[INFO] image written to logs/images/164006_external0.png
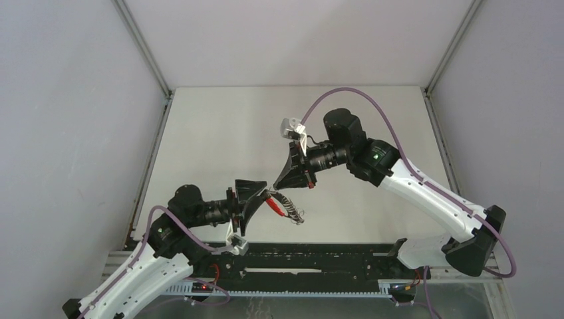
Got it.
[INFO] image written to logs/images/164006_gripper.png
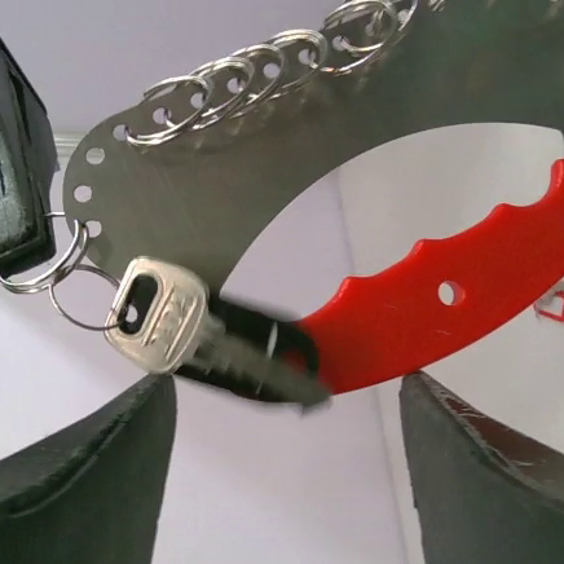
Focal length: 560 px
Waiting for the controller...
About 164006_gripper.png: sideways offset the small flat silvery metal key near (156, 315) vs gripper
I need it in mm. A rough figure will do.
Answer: 29 mm to the left
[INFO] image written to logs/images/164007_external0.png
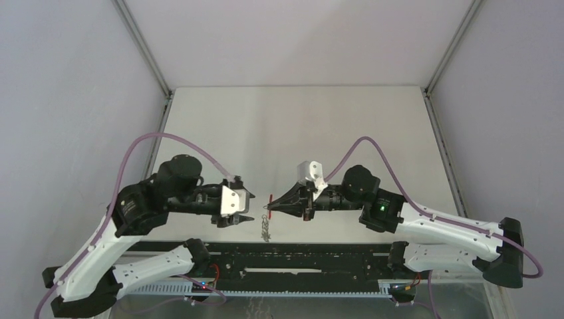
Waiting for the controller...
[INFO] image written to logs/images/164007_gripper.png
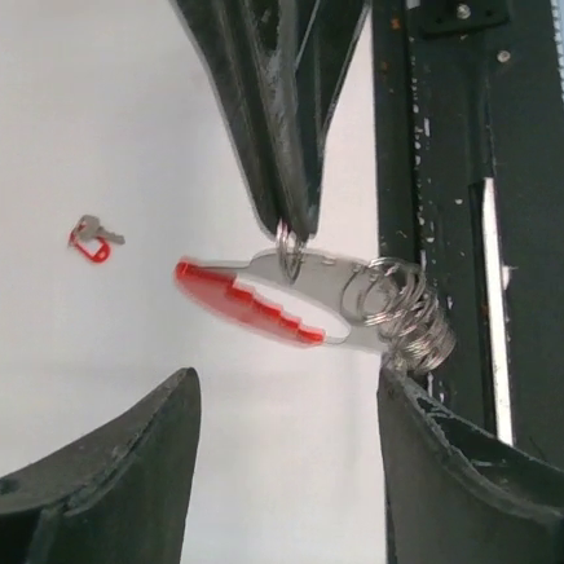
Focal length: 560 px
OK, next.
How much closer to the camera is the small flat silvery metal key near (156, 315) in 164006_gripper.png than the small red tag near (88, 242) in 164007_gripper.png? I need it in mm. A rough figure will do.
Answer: 406 mm
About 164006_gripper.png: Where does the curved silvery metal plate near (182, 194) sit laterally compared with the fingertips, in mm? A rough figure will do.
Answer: 23 mm to the left
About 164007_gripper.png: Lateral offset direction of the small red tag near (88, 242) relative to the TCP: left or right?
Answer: Left
